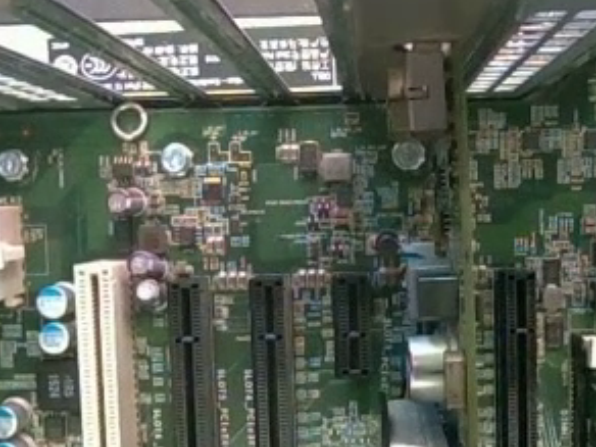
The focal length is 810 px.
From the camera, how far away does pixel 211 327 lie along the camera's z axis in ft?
0.677

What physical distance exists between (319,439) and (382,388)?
21 millimetres

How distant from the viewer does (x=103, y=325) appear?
7.77 inches

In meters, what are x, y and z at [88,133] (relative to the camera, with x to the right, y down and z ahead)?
(-0.052, -0.022, 0.209)

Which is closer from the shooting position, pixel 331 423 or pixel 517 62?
pixel 517 62

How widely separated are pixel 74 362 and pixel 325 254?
6.9 cm

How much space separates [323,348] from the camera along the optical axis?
20.4 cm

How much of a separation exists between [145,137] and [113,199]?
0.018 m

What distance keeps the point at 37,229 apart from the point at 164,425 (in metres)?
0.059

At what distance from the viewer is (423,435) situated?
137 mm

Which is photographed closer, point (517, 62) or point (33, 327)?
point (517, 62)

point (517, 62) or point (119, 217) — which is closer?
point (517, 62)

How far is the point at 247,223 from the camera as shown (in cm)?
20.6

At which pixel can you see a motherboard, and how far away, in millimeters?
[264,205], 205 millimeters

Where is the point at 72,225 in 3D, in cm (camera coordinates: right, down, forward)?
(-5.6, 0.1, 20.9)

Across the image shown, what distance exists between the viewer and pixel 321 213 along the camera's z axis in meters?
0.204

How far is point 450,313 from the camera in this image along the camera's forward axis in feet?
0.454

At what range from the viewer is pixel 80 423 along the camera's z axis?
21.0 cm
